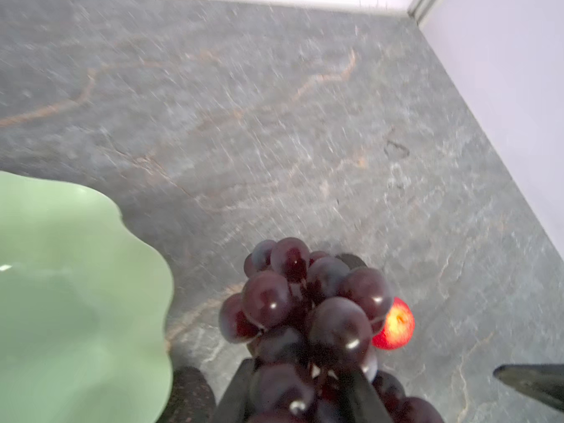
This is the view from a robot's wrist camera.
Query: how about the bowl at pixel (16, 316), is it farther than 10 cm from the camera
Options: No | Yes
Result: Yes
Query: What distance is pixel (212, 31) from the camera at?
Options: 42 cm | 20 cm
Result: 42 cm
Query: What is the distance between the camera and pixel (525, 270)?
Options: 74 cm | 42 cm
Result: 42 cm
Query: I need to know: is pixel (544, 225) nearer the camera than pixel (389, 304) is?
Options: Yes | No
Result: No
Query: Please report the distance between the lens and pixel (27, 159).
Options: 28 cm | 14 cm
Result: 28 cm
